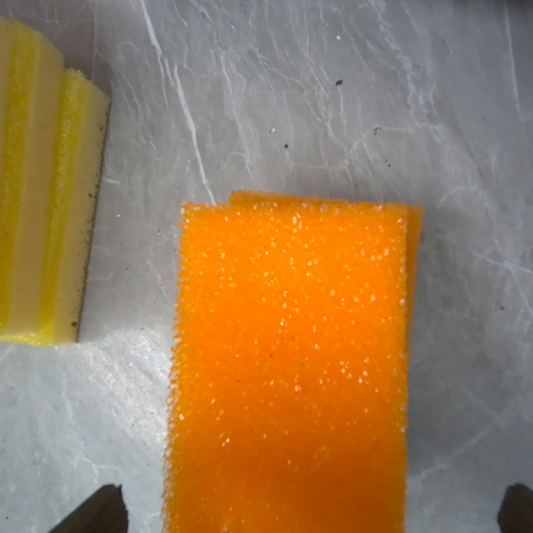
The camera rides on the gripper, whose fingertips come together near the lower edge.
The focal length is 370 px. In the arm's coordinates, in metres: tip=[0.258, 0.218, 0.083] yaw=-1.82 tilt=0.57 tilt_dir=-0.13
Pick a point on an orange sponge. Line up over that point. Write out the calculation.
Orange sponge: pixel (287, 446)
Spot straight below the gripper: (323, 495)
Gap right in the image ≈ -0.010 m
Gap up in the image ≈ 0.012 m
Image right, in the arm's axes = (cos(yaw), sin(yaw)) = (cos(-1.82), sin(-1.82)) = (-0.247, -0.969)
Image up, in the arm's axes = (-sin(yaw), cos(yaw)) = (0.969, -0.247)
Move = gap right · image right + gap up · image up = -0.010 · (-0.247, -0.969) + 0.012 · (0.969, -0.247) = (0.014, 0.007) m
New position = tip + move = (0.258, 0.218) + (0.014, 0.007) = (0.272, 0.225) m
Distance to move = √(0.014² + 0.007²) = 0.016 m
Lined up to begin with (within 0.02 m)? 0.016 < 0.02, so yes
